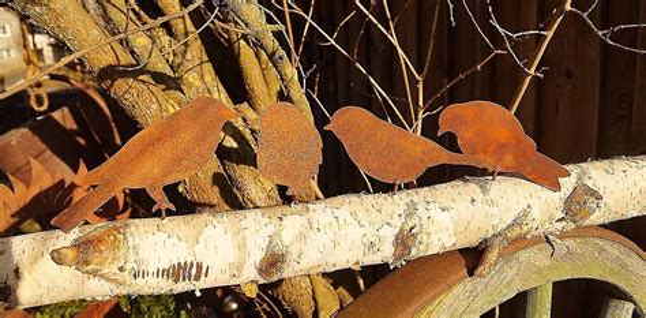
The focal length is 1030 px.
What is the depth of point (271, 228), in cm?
78.2
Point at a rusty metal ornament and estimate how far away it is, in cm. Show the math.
Pixel: (154, 159)
Endpoints: (55, 225), (229, 109)
Apparent size = sqrt((229 - 55)**2 + (225 - 109)**2) = 209 px
True size ~ 15.5 cm
Distance = focal length * true size / apparent size = 1030 * 15.5 / 209 = 76.4 cm
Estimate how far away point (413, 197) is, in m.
0.827
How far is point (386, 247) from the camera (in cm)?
81.3
